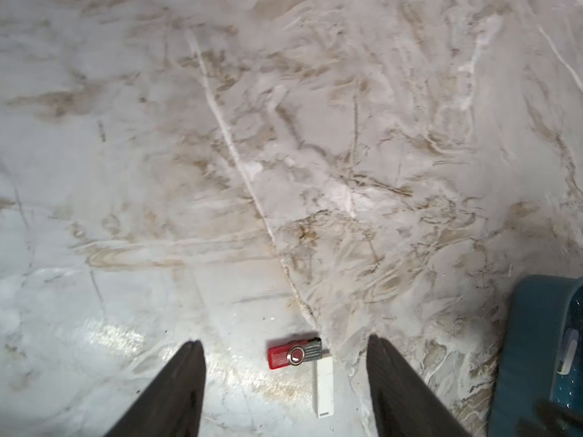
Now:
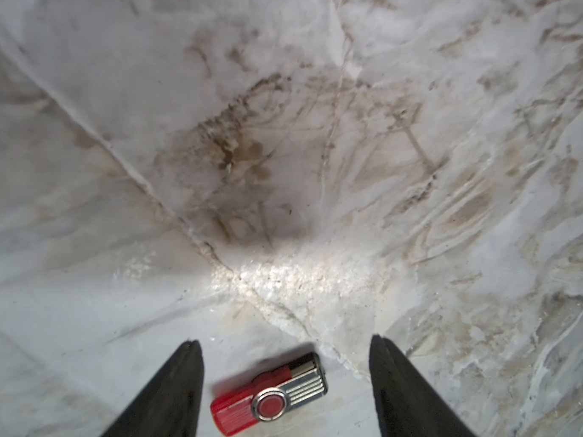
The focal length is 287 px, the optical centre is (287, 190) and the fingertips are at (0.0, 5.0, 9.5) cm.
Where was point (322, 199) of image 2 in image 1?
[334, 261]
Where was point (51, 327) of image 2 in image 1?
[216, 288]
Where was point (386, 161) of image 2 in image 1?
[360, 251]
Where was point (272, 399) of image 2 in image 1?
[297, 352]
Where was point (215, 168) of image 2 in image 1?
[298, 237]
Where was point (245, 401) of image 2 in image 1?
[284, 353]
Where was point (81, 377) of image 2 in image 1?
[216, 318]
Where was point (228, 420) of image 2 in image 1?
[275, 360]
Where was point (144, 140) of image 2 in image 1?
[277, 221]
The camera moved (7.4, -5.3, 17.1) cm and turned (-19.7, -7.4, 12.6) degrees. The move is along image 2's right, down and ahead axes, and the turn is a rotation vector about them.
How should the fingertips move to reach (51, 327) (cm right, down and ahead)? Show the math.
In image 1: (216, 288)
Lens distortion: small
With the camera's turn undone = (216, 288) rotated by (19.7, 7.4, -12.6) degrees = (268, 194)
Disparity in x = 268 - 51 = 217 px
Pixels from centre = 268 - 287 = -19 px
Depth = (focal length × move right - pixels from centre × move ahead) / disparity = (287 × 7.4 - (-19) × 17.1) / 217 = (2123.8 - (-324.9)) / 217 = 2448.7 / 217 = 11.3 cm
Right of the camera ≈ -9.3 cm
Down from the camera ≈ 5.0 cm
From the fingertips = (right, down, depth) - fingertips = (-9.3, 5.0, 11.3) - (0.0, 5.0, 9.5) = (-9.3, 0.0, 1.8) cm
Between the fingers? no
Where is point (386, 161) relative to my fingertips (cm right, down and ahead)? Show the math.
In image 1: (360, 251)
Lens distortion: small, but non-square pixels can throw off triangulation
Depth by eye ≈ 12.6 cm
Right of the camera = (x - centre x) × depth / focal length = (386 - 287) × 12.6 / 287 = 4.3 cm
Down from the camera = (y - centre y) × depth / focal length = (161 - 190) × 12.6 / 287 = -1.3 cm
From the fingertips = (right, down, depth) - fingertips = (4.3, -1.3, 12.6) - (0.0, 5.0, 9.5) = (4.3, -6.3, 3.1) cm
Between the fingers? no
